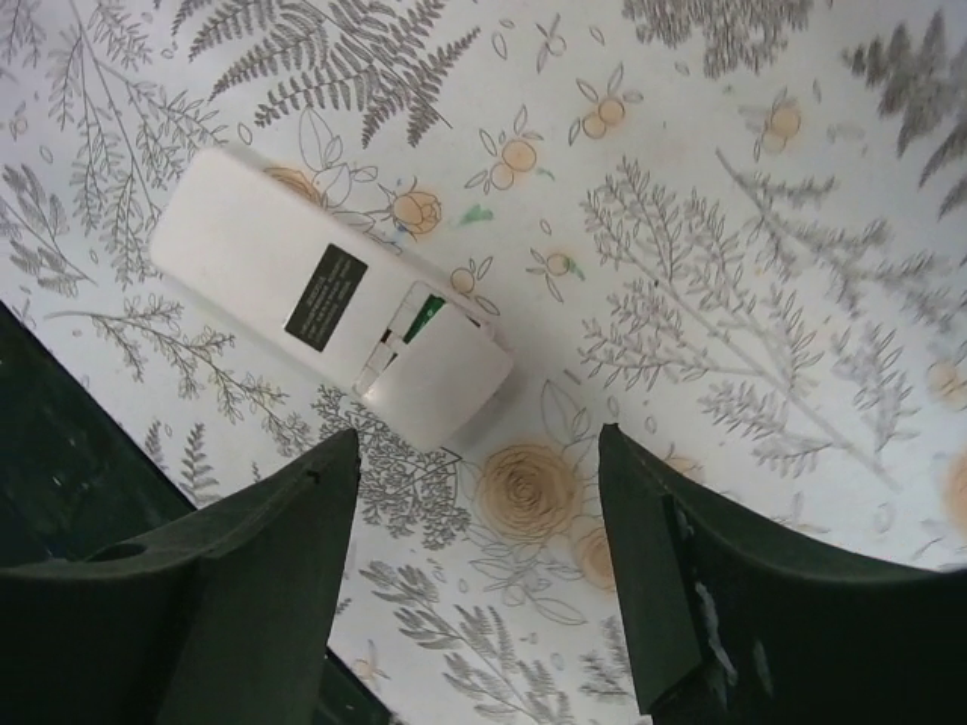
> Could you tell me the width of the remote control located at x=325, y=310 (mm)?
53
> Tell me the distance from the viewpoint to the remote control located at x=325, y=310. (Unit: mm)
217
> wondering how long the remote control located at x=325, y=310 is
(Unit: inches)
6
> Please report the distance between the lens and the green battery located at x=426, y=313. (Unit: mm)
212
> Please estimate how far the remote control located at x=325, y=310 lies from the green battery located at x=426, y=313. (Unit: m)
0.04
